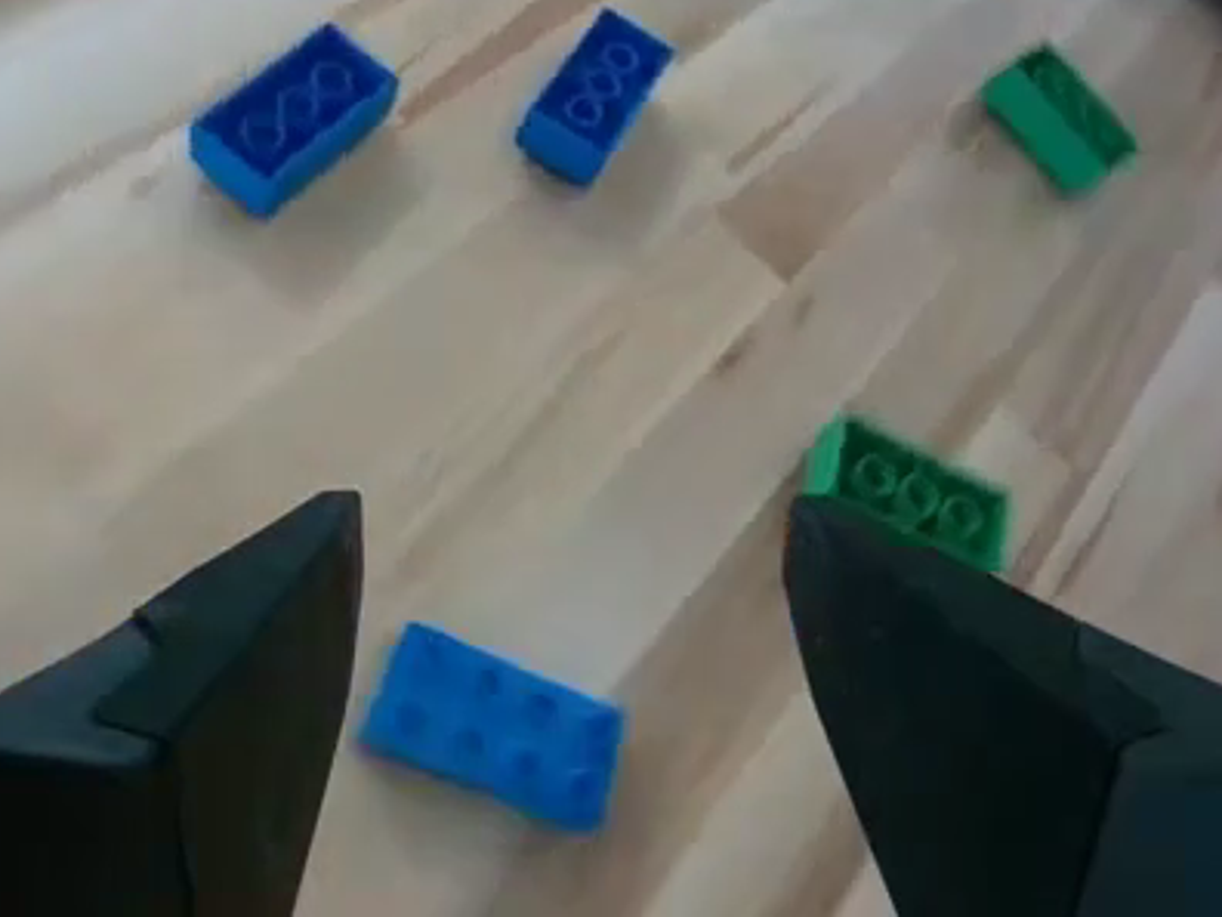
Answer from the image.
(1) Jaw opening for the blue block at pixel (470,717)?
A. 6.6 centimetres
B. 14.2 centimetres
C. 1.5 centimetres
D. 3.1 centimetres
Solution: D
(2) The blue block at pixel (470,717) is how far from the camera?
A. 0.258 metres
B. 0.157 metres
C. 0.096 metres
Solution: A
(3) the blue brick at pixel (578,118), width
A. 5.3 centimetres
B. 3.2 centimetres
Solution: B
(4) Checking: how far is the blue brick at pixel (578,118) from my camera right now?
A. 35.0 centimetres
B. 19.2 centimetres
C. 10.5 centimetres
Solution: A
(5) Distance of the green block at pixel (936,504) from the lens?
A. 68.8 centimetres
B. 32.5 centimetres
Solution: B
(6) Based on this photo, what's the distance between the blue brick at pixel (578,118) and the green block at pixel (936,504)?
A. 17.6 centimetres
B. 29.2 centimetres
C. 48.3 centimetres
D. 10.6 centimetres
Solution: A
